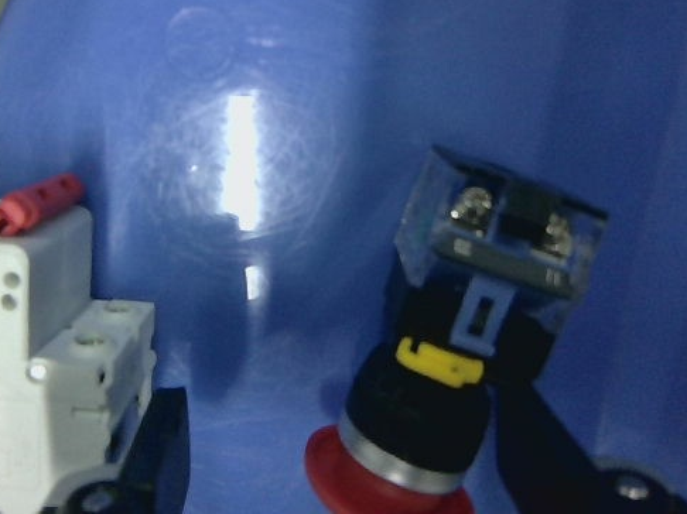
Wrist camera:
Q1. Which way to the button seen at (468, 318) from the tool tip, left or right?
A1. Right

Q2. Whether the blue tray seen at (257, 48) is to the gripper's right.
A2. No

